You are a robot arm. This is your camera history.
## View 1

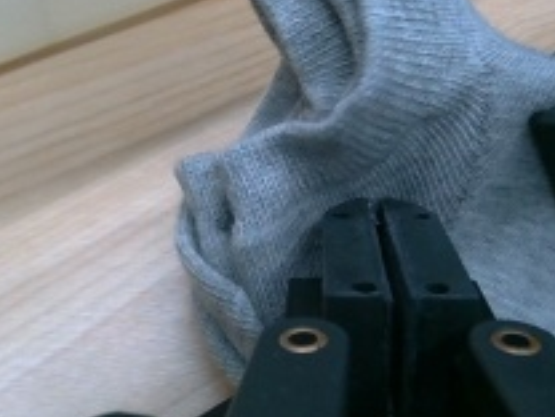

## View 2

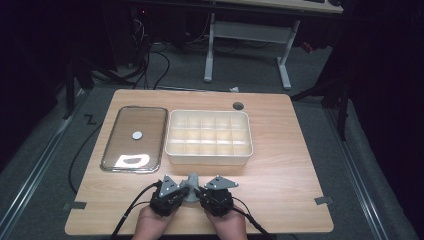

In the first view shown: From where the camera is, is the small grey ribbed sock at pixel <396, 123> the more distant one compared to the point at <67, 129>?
Nope.

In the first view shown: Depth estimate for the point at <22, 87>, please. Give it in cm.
About 14.8 centimetres.

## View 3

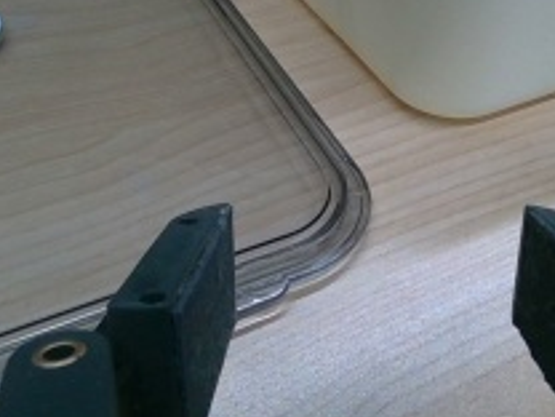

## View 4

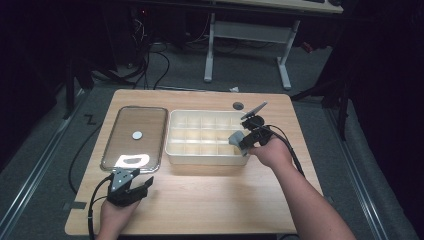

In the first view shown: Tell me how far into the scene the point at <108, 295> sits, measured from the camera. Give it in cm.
The camera is 11.7 centimetres from the point at <108, 295>.

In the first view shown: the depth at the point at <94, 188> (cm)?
It's roughly 13.2 centimetres from the lens.

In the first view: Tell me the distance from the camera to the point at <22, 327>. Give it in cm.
Close to 11.3 centimetres.

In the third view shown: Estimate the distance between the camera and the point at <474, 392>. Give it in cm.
Its depth is about 13.0 centimetres.

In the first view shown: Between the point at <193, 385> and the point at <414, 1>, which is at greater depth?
That's the point at <193, 385>.

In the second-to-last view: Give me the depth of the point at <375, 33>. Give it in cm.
Looks like 19.4 centimetres.

